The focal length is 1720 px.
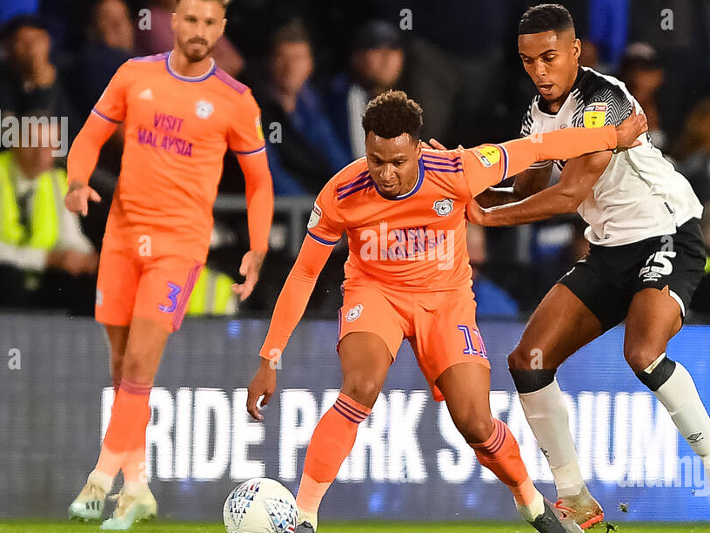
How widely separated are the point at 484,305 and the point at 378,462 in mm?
1323

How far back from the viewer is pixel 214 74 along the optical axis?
8200mm

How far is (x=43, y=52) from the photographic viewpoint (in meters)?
9.74

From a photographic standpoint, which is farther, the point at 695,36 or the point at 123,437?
the point at 695,36

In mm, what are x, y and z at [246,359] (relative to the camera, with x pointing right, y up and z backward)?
(-565, -484, -9000)

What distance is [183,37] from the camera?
8.01 metres

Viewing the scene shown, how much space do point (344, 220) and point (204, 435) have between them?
2374 millimetres

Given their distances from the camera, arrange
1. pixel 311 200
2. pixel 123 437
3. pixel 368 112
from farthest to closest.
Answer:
1. pixel 311 200
2. pixel 123 437
3. pixel 368 112

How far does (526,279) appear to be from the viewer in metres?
9.86

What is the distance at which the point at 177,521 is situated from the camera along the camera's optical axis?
8.81 metres

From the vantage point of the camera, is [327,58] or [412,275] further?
[327,58]

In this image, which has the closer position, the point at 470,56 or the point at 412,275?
the point at 412,275

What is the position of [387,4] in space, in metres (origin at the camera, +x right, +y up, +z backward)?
(0.20, 1.57, -10.35)

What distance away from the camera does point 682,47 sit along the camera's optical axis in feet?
34.8

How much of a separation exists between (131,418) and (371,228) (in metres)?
1.78

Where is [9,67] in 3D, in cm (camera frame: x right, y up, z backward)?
(-194, 112, -974)

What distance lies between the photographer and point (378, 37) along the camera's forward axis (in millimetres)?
10064

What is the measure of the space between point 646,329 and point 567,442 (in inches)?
28.5

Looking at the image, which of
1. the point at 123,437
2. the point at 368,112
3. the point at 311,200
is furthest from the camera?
the point at 311,200

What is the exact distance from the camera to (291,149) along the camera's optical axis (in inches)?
396

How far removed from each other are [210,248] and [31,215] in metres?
1.01

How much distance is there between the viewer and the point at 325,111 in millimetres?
10123

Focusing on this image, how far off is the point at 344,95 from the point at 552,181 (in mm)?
1506
